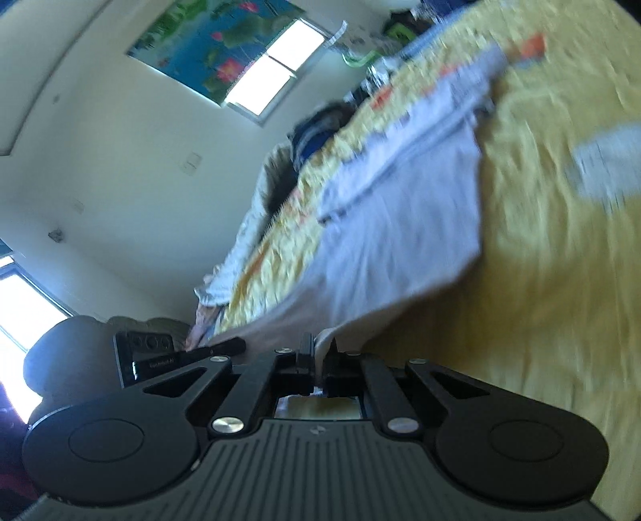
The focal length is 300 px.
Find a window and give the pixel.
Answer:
(272, 72)

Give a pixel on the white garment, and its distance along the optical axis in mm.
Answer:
(404,225), 295 mm

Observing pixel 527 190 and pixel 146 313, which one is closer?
pixel 527 190

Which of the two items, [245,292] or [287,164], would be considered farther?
[287,164]

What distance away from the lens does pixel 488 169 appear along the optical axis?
0.22 m

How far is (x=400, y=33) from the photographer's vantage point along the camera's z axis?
1.79 m

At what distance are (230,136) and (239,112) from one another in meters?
0.22

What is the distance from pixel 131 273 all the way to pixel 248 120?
1.66 meters

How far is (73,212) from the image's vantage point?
2.01 meters

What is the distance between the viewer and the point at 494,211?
0.19m

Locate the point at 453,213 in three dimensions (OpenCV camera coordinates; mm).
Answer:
(117, -47, 233)

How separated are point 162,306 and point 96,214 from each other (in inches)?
40.96

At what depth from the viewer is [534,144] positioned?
17.7 centimetres

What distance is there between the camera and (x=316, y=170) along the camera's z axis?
841 millimetres

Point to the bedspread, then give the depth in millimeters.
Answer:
[541, 281], 132 millimeters

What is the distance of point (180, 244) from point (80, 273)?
1119 millimetres

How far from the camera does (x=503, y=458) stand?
40 millimetres

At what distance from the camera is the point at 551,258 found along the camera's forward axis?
0.13 m

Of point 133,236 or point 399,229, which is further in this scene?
point 133,236

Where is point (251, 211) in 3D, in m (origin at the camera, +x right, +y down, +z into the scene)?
(-0.367, -0.319, 1.648)
